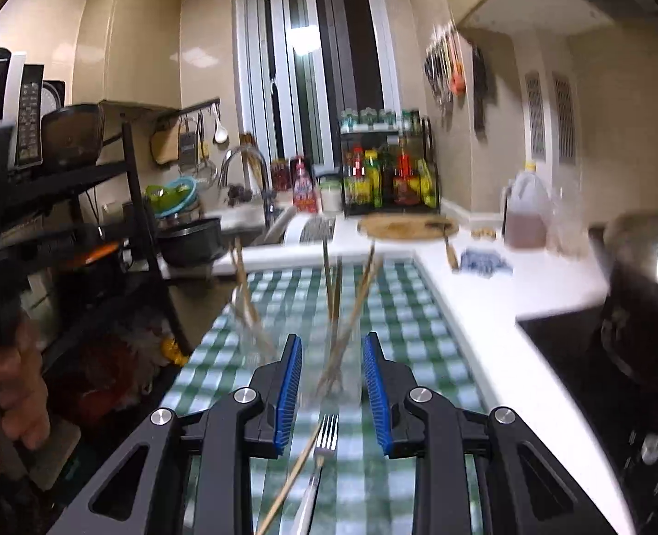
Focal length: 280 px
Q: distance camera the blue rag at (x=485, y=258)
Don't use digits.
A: Fifty-eight centimetres
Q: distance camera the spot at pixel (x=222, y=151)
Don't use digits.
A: One hundred twenty-three centimetres
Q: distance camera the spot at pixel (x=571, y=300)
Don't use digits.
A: Forty-one centimetres
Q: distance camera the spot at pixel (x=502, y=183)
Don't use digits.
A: Seventy-six centimetres
